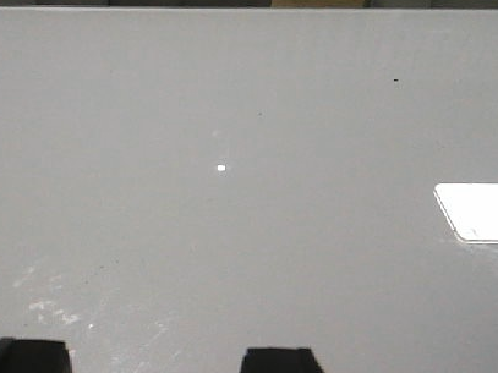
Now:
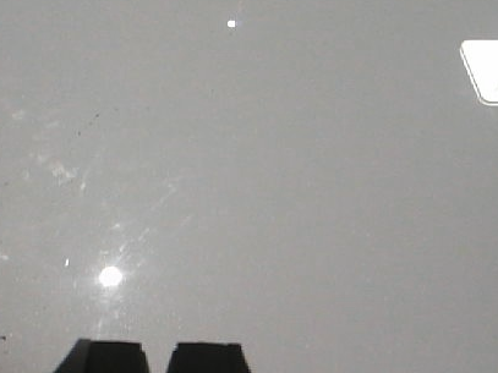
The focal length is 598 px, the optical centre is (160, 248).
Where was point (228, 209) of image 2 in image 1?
[210, 346]
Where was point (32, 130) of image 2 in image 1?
[46, 279]
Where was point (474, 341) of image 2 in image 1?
out of view
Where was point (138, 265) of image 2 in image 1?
out of view
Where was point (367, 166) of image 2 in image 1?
[326, 309]
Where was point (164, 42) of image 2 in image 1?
[156, 206]
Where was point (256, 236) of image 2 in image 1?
[234, 369]
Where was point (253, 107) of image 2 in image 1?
[230, 259]
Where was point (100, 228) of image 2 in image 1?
[103, 362]
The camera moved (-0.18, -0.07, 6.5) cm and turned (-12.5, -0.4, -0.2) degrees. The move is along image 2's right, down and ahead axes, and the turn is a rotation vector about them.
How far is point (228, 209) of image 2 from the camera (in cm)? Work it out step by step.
Same point in image 1: (210, 346)
Lens distortion: small
Corrected for the turn = (210, 346) rotated by (12.5, 0.4, 0.2) degrees = (214, 215)
Parallax in x = 214 - 228 = -14 px
Pixels from centre = 214 - 160 = 54 px
Depth = (focal length · move right - pixels from centre · move ahead) / parallax = (598 · (-0.18) - 54 · 6.5) / (-14) = (-107.64 - 351) / (-14) = -458.64 / (-14) = 32.8 cm
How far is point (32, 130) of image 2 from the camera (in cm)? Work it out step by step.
Same point in image 1: (46, 279)
Lens distortion: small
Corrected for the turn = (46, 279) rotated by (12.5, 0.4, 0.2) degrees = (49, 147)
Parallax in x = 49 - 32 = 17 px
Pixels from centre = 49 - 160 = -111 px
Depth = (focal length · move right - pixels from centre · move ahead) / parallax = (598 · (-0.18) - (-111) · 6.5) / 17 = (-107.64 - (-721.5)) / 17 = 613.86 / 17 = 36.1 cm
